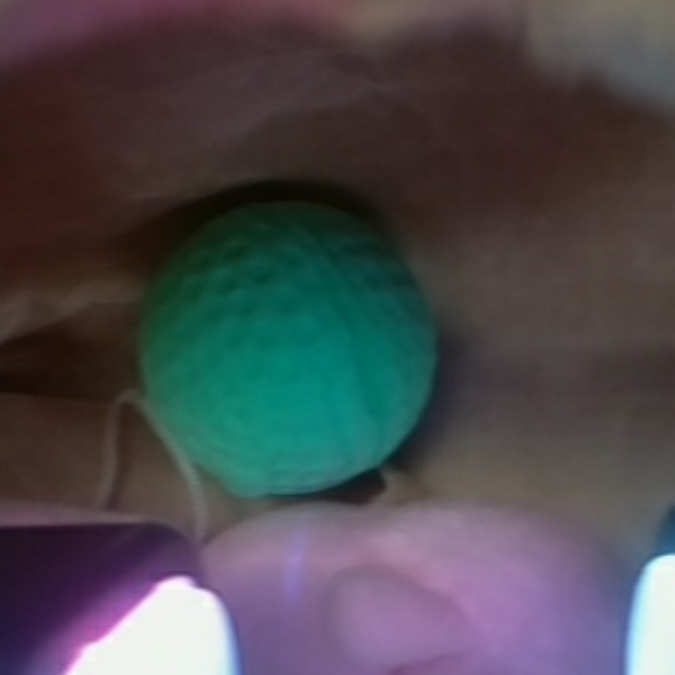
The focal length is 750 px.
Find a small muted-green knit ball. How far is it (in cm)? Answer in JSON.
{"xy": [287, 332], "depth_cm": 10.0}
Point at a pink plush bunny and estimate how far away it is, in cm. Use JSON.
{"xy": [427, 640], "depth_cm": 8.6}
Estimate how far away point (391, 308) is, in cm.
10.7
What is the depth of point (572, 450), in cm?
12.8
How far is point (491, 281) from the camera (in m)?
0.130
